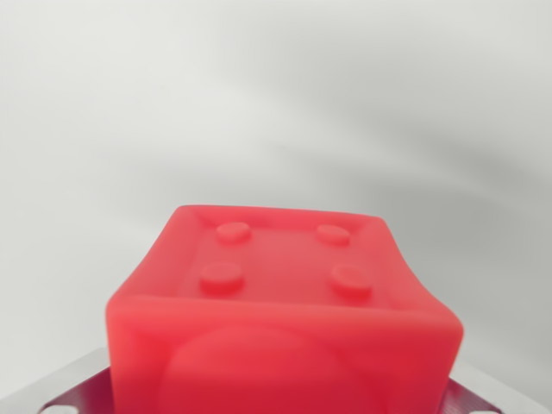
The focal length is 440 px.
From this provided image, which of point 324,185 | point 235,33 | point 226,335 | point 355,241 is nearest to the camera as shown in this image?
point 226,335

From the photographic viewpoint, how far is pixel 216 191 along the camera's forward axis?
0.808 feet

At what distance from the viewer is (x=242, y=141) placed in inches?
9.38

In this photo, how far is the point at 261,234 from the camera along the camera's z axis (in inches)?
3.79

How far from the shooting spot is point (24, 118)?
0.774 feet

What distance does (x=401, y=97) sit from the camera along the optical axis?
9.08 inches

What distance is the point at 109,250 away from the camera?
257mm

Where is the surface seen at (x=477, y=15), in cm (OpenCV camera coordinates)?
(9.7, -9.6, 21.9)

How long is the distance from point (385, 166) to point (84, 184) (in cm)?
16.8

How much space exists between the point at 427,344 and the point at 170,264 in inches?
1.82

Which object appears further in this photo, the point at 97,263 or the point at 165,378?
the point at 97,263

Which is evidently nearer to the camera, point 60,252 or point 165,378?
point 165,378

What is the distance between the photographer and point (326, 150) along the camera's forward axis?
239 millimetres

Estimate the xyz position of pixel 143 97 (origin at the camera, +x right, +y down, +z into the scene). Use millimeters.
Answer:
(-73, -59, 232)

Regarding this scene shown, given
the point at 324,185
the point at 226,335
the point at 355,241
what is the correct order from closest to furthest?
the point at 226,335 → the point at 355,241 → the point at 324,185

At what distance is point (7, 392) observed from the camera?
28.8 cm

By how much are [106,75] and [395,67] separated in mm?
150

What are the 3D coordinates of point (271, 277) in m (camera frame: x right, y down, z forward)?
(-0.002, 0.012, 0.078)

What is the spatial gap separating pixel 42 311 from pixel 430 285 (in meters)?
0.24

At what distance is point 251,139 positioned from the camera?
23.8cm

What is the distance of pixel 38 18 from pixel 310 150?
0.504 feet
